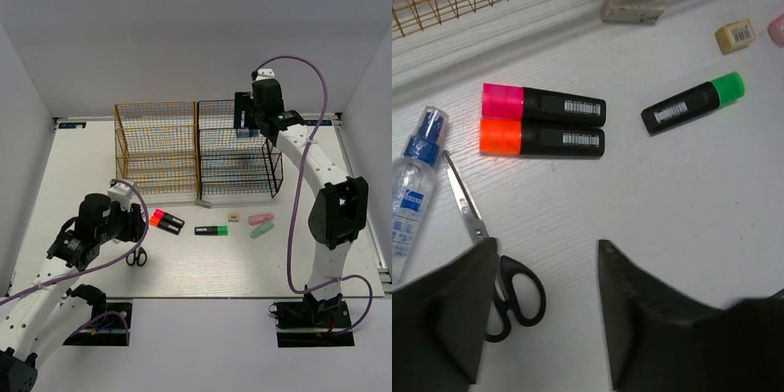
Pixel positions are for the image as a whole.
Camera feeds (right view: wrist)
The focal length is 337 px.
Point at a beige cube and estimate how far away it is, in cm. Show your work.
Position in the image: (734, 35)
Edge pixels: (717, 43), (754, 29)
Size in pixels = sqrt((754 - 717)^2 + (43 - 29)^2) = 40 px
Real size: about 3.7 cm
Distance = focal length * real size / size in pixels = 337 * 3.7 / 40 = 31.2 cm
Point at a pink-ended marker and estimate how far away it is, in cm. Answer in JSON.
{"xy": [542, 103], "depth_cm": 27.3}
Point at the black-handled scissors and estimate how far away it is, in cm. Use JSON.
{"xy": [515, 291], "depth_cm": 27.9}
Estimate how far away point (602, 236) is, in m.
0.298
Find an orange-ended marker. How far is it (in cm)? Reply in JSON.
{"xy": [542, 139], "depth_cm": 27.2}
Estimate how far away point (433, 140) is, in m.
0.249
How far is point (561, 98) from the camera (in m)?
0.278
